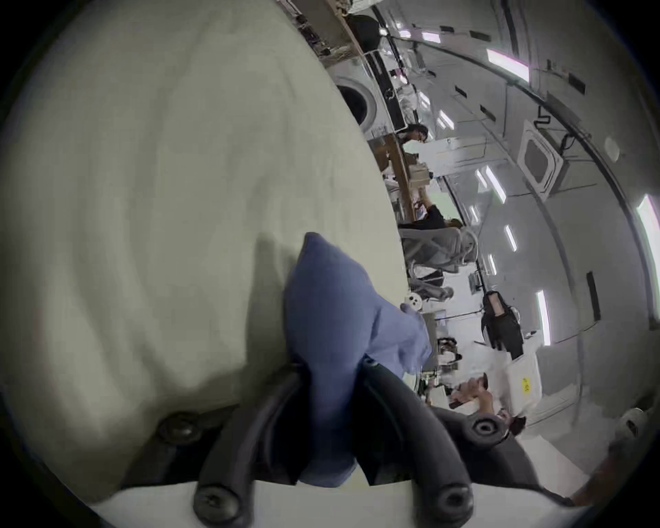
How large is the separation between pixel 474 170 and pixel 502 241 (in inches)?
106.48

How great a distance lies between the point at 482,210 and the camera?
516.4 centimetres

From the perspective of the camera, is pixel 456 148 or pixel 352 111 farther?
pixel 456 148

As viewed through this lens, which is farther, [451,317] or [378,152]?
[451,317]

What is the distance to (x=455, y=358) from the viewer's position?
4.527 metres

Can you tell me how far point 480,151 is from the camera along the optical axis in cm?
460.5

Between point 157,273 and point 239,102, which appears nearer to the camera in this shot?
point 157,273

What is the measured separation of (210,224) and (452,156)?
291.85 inches

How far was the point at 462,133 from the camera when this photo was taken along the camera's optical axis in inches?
187.31

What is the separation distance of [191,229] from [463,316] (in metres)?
6.473

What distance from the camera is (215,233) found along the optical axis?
0.261 ft

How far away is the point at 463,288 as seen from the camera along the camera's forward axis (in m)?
5.042

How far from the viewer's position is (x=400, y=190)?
163.4cm

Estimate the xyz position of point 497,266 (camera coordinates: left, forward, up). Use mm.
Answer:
(-5302, 4732, -59)

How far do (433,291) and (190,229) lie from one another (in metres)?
2.392

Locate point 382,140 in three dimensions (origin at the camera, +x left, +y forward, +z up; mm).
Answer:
(-372, 1176, 883)

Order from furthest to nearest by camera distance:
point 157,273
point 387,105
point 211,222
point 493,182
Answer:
point 493,182, point 387,105, point 211,222, point 157,273

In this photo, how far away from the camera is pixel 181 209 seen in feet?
0.210

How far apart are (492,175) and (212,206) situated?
6.178 m

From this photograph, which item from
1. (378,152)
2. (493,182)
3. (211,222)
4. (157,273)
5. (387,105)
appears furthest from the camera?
(493,182)

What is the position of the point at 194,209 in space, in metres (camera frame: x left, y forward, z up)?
(0.059, 0.070, 0.024)

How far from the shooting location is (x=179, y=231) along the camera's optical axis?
6.3 centimetres

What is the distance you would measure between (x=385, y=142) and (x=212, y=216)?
1.469 metres
